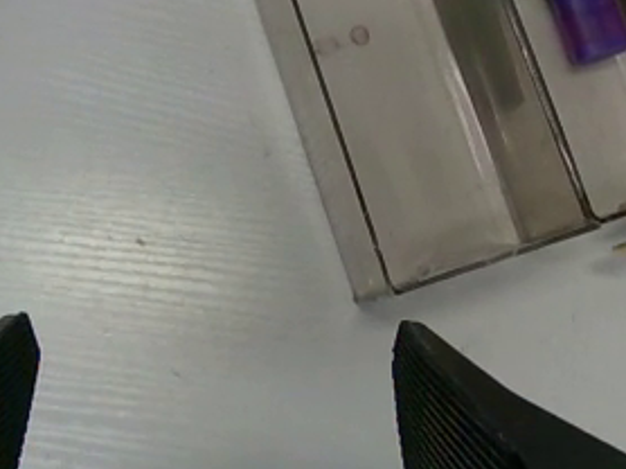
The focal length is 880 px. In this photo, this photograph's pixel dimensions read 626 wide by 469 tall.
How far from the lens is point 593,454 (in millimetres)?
93

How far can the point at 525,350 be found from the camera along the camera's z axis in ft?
1.238

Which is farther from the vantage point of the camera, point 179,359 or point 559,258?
point 559,258

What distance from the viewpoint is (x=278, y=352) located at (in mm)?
361

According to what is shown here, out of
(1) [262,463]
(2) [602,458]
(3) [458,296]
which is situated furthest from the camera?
(3) [458,296]

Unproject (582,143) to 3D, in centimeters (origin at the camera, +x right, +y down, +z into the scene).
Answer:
(11.7, -4.0, 39.6)

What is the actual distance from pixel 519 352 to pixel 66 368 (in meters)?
0.187

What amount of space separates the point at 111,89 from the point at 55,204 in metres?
0.054

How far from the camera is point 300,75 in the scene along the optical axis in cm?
36.3

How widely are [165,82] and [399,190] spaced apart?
0.109 meters

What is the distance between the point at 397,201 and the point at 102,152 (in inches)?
4.95

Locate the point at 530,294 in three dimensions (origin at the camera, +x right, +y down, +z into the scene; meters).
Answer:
(0.091, 0.025, 0.381)

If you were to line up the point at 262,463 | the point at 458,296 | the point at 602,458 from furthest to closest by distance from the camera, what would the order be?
the point at 458,296
the point at 262,463
the point at 602,458

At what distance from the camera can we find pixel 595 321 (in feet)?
1.261

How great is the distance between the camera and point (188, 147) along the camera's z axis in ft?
1.206

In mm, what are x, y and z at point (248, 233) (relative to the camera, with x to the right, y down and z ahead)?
(-27, 0, 366)

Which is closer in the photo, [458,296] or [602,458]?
[602,458]

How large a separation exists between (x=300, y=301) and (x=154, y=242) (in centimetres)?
6.5

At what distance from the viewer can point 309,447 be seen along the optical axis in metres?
0.357

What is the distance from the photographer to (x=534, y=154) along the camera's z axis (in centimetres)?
35.2

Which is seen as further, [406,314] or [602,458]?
[406,314]

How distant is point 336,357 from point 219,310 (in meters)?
0.052

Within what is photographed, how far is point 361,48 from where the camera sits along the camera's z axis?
0.386 m
